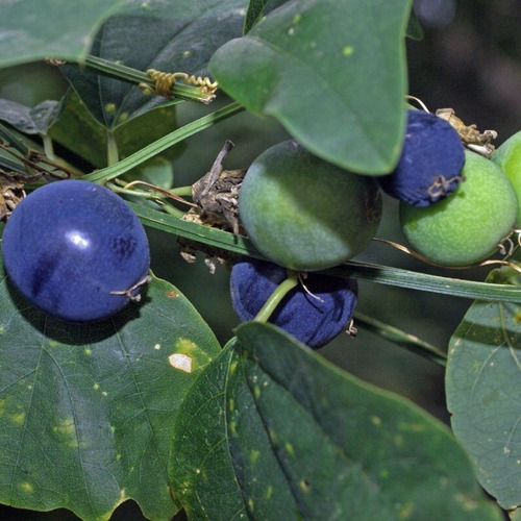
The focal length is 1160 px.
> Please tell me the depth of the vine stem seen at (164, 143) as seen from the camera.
approx. 10 centimeters
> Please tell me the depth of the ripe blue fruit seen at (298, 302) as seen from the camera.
approx. 10 centimeters
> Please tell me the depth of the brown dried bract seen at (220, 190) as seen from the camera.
approx. 10 centimeters
